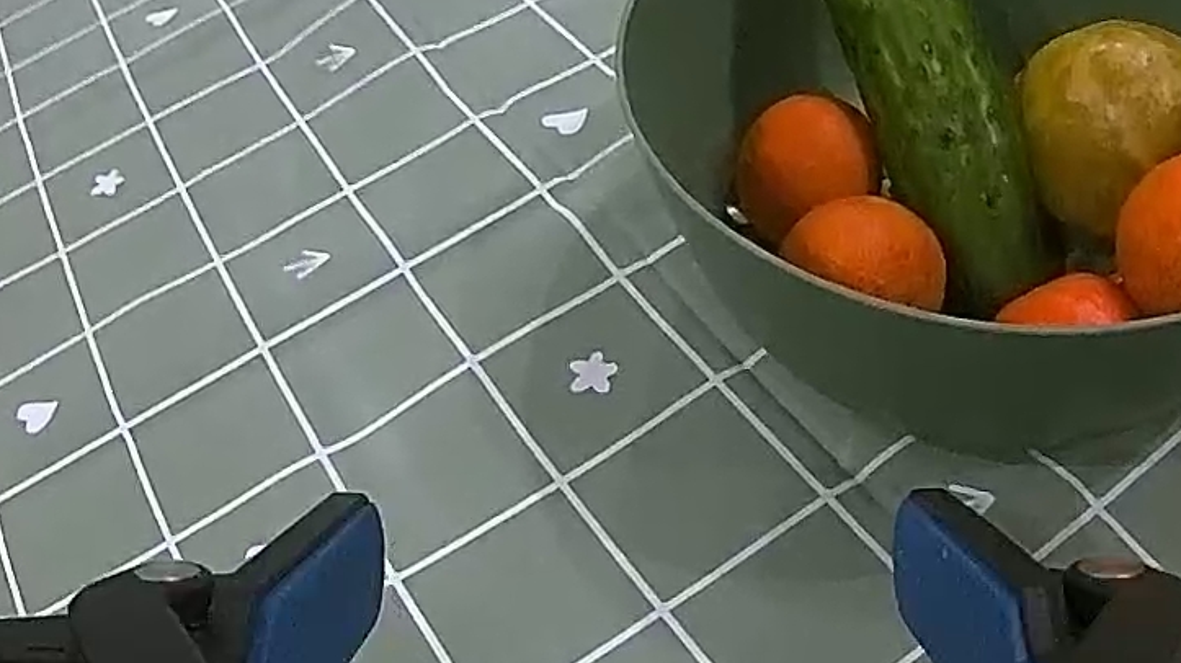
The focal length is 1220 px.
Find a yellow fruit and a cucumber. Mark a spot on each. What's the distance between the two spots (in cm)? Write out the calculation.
Yellow fruit: pixel (1106, 97), depth ≈ 29.8 cm
Cucumber: pixel (943, 111), depth ≈ 30.8 cm
Difference in the image plane ≈ 4.3 cm
Depth difference = 30.8 - 29.8 = 1.0 cm
Total distance = sqrt(difference in the image plane^2 + depth difference^2) = sqrt(4.3^2 + 1.0^2) = 4.4 cm
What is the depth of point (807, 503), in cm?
29.3
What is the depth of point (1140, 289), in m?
0.27
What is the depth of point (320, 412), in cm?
33.3
